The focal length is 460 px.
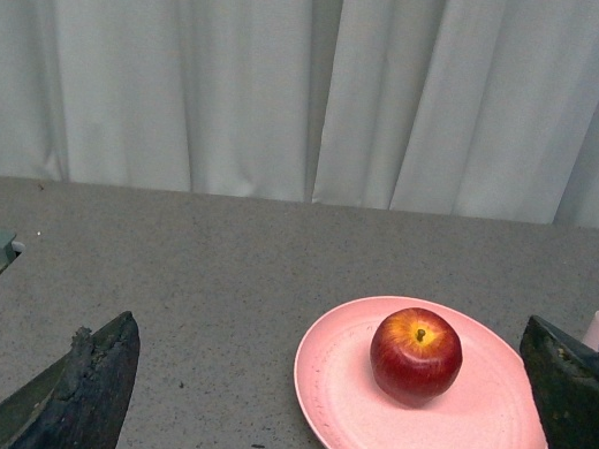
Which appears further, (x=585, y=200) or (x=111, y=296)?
(x=585, y=200)

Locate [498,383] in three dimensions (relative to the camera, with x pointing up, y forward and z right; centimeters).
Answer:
(-15.5, 44.3, 19.3)

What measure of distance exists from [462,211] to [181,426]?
56.1cm

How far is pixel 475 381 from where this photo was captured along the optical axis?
1.462ft

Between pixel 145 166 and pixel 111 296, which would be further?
pixel 145 166

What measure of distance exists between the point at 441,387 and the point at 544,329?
326 millimetres

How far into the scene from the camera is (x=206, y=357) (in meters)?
0.45

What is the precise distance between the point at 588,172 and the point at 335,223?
40.8 cm

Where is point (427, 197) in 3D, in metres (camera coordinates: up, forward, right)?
(0.042, 0.739, 0.203)

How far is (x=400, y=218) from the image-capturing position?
0.73m

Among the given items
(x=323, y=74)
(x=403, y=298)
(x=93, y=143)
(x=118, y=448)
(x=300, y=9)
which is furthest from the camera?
(x=93, y=143)

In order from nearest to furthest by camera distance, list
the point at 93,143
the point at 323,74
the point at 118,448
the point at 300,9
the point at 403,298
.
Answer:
the point at 118,448 < the point at 403,298 < the point at 300,9 < the point at 323,74 < the point at 93,143

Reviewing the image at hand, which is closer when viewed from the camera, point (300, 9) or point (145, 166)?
point (300, 9)

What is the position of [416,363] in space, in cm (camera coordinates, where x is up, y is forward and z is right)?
(-11.7, 38.6, 9.9)

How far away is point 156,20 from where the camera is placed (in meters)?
0.63

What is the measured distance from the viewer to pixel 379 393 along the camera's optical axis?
0.43 m

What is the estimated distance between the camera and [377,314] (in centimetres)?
50.4

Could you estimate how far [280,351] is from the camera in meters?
0.47

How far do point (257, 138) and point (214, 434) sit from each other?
1.463ft

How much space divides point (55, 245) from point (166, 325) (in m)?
0.23

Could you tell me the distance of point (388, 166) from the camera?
723 mm

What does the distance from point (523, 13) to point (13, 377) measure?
725 millimetres

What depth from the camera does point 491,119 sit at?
2.240 feet
